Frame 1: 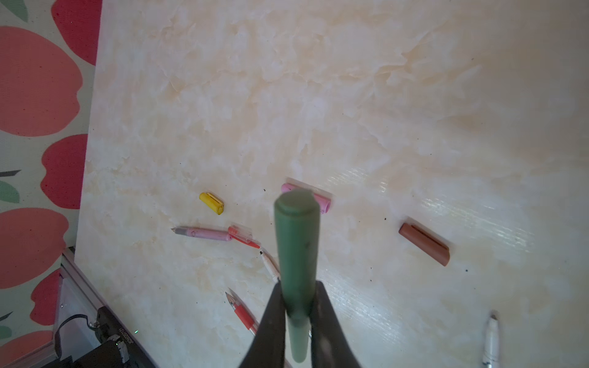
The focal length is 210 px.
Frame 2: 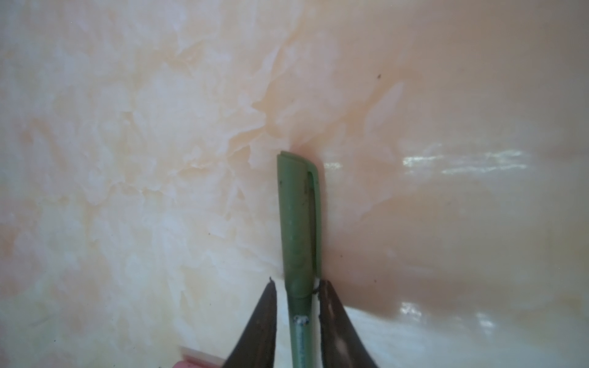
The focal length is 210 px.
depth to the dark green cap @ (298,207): 83 mm
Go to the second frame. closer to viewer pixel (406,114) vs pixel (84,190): pixel (406,114)
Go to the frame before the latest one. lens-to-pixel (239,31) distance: 268 mm
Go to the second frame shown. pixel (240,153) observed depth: 101 mm
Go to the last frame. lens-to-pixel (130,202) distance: 136 mm
